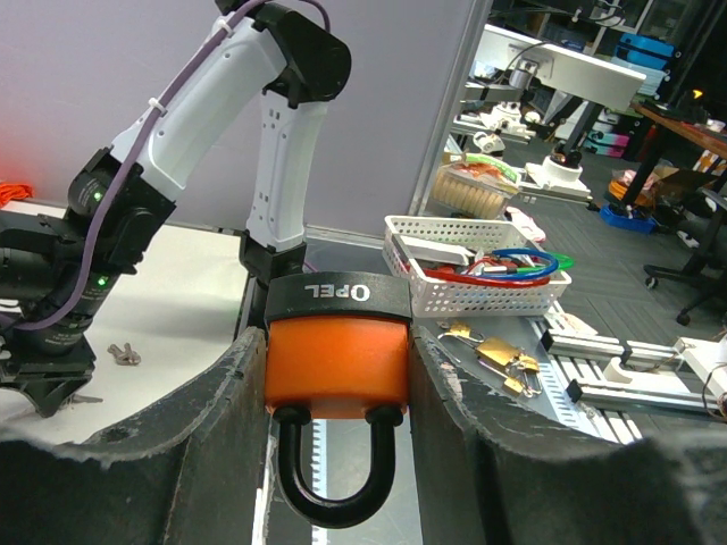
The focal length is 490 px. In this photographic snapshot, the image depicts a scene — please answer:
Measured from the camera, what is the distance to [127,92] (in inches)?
32.76

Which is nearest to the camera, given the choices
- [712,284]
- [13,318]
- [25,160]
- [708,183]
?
[13,318]

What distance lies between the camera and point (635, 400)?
0.753 meters

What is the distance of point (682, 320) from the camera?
2729 millimetres

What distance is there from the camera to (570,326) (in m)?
0.887

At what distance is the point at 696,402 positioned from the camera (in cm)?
77.9

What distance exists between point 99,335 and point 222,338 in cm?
15.9

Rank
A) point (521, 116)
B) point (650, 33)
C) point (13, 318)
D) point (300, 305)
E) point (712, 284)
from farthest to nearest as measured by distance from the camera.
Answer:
point (650, 33), point (712, 284), point (521, 116), point (13, 318), point (300, 305)

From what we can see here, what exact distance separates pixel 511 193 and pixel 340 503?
3.526ft

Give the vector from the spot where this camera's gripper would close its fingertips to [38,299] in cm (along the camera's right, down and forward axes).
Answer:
(-27.6, 0.4, 26.3)

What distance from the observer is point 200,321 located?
2.292 feet

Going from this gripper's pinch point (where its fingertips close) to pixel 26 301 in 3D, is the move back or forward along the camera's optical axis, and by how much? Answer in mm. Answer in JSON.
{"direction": "forward", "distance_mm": 261}

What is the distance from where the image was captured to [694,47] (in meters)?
4.066

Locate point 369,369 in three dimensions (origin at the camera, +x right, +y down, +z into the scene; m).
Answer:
(0.002, 0.027, 0.137)

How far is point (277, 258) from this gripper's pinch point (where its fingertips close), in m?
0.493

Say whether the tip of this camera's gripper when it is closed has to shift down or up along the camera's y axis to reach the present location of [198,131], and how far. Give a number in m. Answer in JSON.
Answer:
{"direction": "up", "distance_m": 0.151}

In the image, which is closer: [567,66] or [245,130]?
[245,130]

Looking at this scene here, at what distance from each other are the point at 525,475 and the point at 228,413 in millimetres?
57

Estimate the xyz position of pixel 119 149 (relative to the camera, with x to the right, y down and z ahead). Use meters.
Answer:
(-0.219, -0.111, 0.430)

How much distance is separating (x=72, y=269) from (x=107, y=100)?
547 mm

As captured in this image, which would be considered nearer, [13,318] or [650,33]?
[13,318]

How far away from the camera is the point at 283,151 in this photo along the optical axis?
55.9 centimetres

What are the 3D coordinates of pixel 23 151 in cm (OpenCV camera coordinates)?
(-63.0, -22.4, 87.6)

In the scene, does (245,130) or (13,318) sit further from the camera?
(245,130)

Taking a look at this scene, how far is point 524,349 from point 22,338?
27.43 inches

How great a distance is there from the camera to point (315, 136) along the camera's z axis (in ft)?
1.849

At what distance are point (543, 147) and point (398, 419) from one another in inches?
63.46
